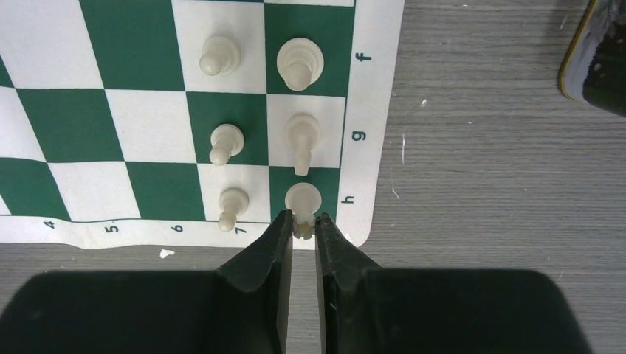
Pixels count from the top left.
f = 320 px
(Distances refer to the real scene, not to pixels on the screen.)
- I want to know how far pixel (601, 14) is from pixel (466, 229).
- They're about 116 millimeters apart.
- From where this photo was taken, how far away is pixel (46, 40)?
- The depth is 133 millimeters.
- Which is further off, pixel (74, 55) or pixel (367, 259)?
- Looks like pixel (74, 55).
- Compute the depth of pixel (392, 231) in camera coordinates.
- I'd say 189 millimeters.
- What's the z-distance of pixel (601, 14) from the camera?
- 125 millimeters from the camera.
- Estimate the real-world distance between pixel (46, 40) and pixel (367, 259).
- Roughly 158 millimeters in a straight line.
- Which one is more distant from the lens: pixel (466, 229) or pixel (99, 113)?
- The farther one is pixel (466, 229).
